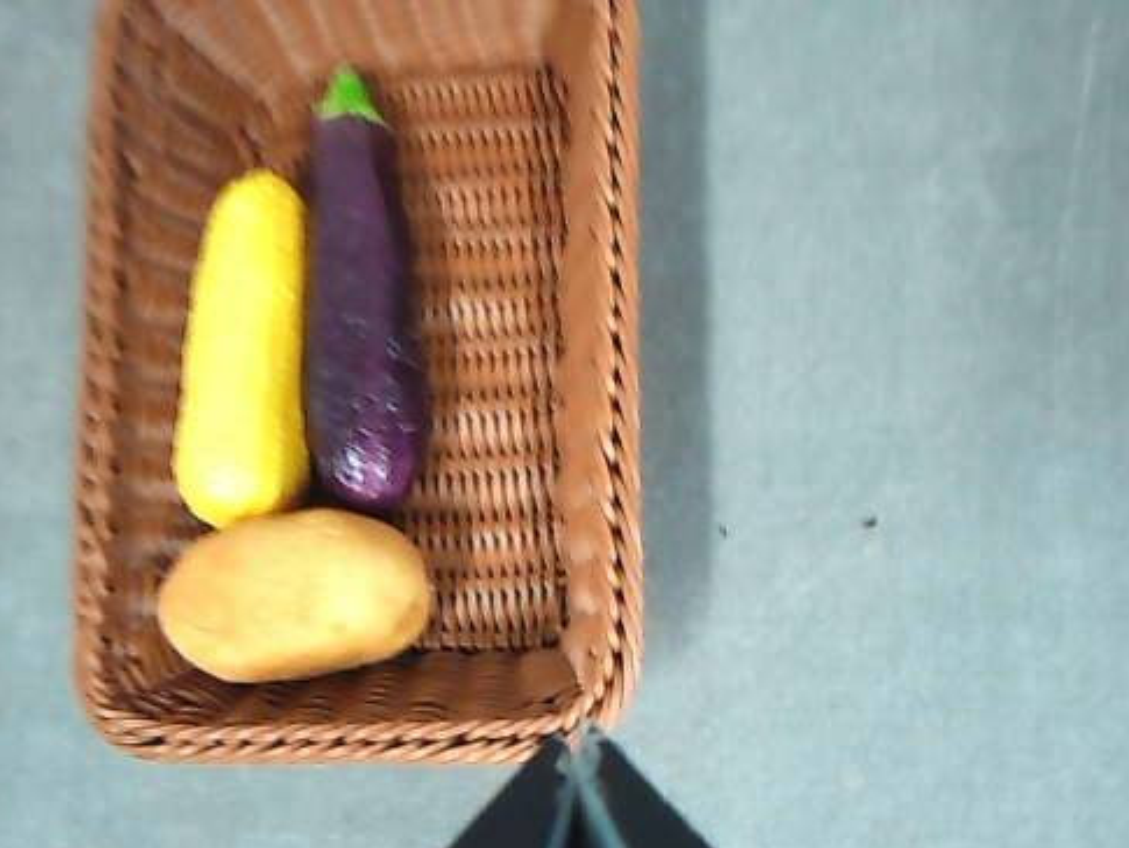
From the look of it, the yellow corn cob is 366 millimeters from the camera.
From the look of it, the basket is 341 millimeters from the camera.
From the look of it, the dark purple eggplant is 368 millimeters from the camera.
From the look of it, the orange-brown potato is 334 millimeters from the camera.
Width-wise, the orange-brown potato comes in at 55 millimeters.
